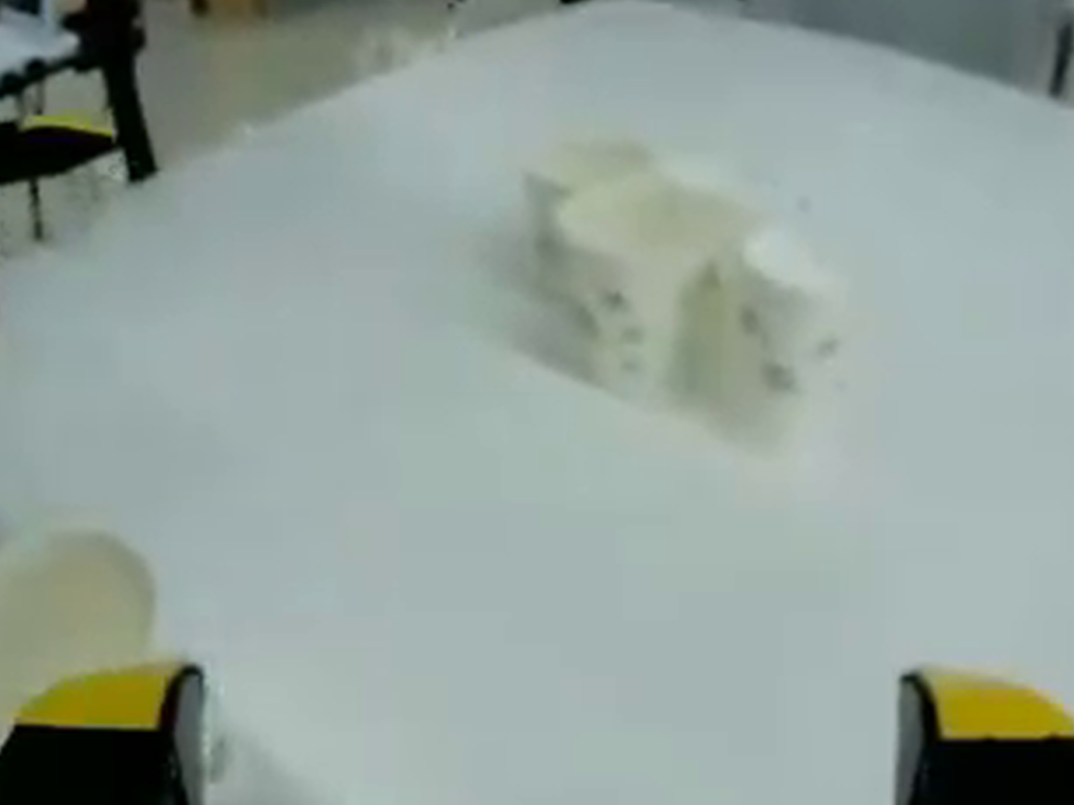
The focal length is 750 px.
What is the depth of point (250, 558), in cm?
28.3
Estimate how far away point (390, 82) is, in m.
0.777
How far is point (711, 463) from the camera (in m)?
0.321
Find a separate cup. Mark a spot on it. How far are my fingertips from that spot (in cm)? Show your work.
Where the fingertips would meet: at (600, 654), depth: about 12.8 cm
Separate cup: at (648, 236), depth: about 32.3 cm
Forward = object depth - fingertip depth = 32.3 - 12.8 = 19.5 cm
Right of the fingertips: about 3.8 cm
Down from the fingertips: about -10.6 cm
Straight-line distance = sqrt(forward^2 + right^2 + down^2) = sqrt(19.5^2 + 3.8^2 + (-10.6)^2) = 22.5 cm
